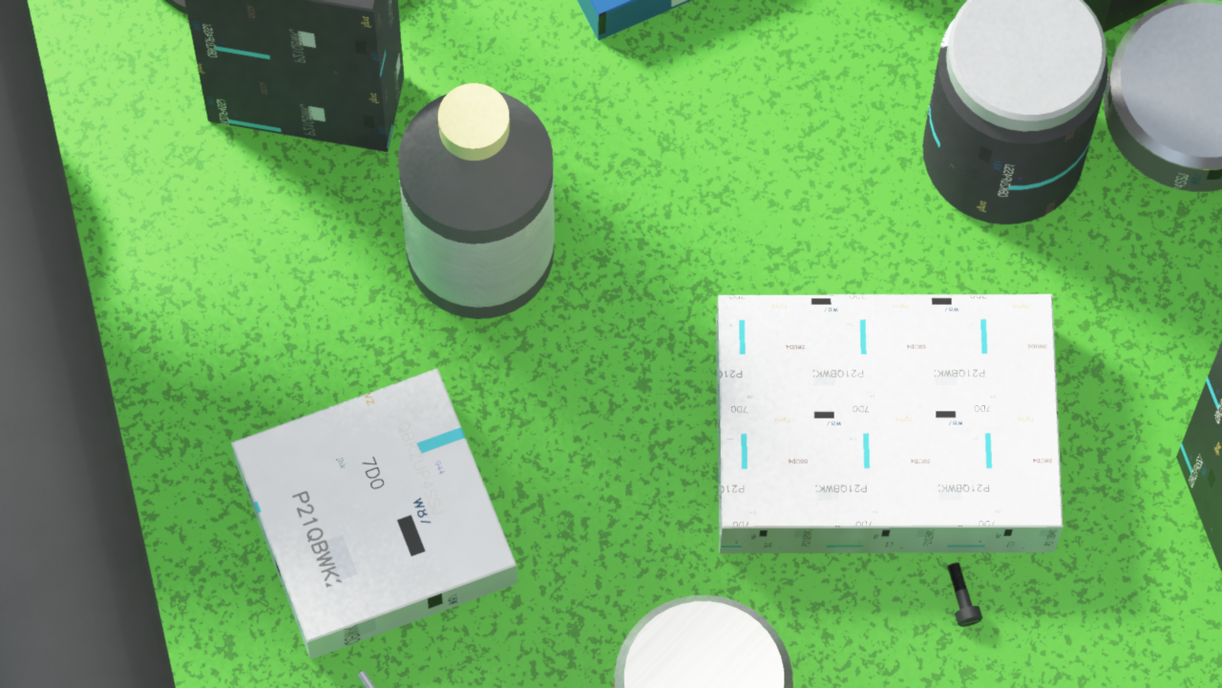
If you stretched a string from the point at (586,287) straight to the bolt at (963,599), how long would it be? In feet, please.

0.7 ft

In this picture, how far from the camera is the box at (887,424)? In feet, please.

6.3 ft

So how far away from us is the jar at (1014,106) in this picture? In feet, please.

6.1 ft

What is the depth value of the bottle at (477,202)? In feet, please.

6.1 ft

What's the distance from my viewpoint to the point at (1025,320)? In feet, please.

6.3 ft

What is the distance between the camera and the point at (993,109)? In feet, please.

6.1 ft

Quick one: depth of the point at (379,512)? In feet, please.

6.2 ft

